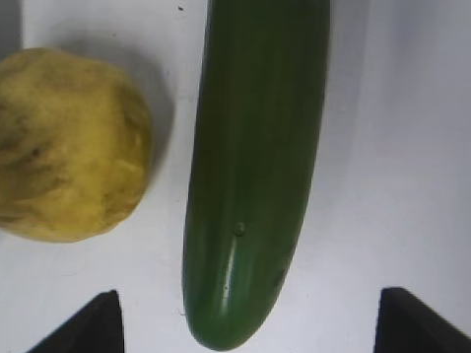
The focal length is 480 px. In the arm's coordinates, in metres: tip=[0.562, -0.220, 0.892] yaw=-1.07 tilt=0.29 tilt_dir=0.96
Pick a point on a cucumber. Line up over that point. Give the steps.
Cucumber: at (255, 168)
Where the gripper would land: (266, 258)
Offset right in the image: about -0.004 m
Offset up in the image: about 0.034 m
Image right, in the arm's axes = (cos(yaw), sin(yaw)) = (cos(-1.07), sin(-1.07)) = (0.480, -0.877)
Image up, in the arm's axes = (-sin(yaw), cos(yaw)) = (0.877, 0.480)
Move = offset right * image right + offset up * image up = -0.004 * (0.480, -0.877) + 0.034 * (0.877, 0.480) = (0.028, 0.020) m
Target = tip + move = (0.562, -0.220) + (0.028, 0.020) = (0.590, -0.200) m
Length of the move = sqrt(0.028^2 + 0.020^2) = 0.034 m
Lined up before moving (within 0.02 m)? 0.034 >= 0.02, so no
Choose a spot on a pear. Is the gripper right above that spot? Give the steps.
Pear: at (54, 148)
Where the gripper would land: (266, 258)
Offset right in the image: about -0.068 m
Offset up in the image: about 0.041 m
Image right, in the arm's axes = (cos(yaw), sin(yaw)) = (cos(-1.07), sin(-1.07)) = (0.480, -0.877)
Image up, in the arm's axes = (-sin(yaw), cos(yaw)) = (0.877, 0.480)
Move = offset right * image right + offset up * image up = -0.068 * (0.480, -0.877) + 0.041 * (0.877, 0.480) = (0.003, 0.079) m
Target = tip + move = (0.562, -0.220) + (0.003, 0.079) = (0.565, -0.141) m
Length of the move = sqrt(0.003^2 + 0.079^2) = 0.079 m
Lined up (within 0.02 m)? 0.079 >= 0.02, so no
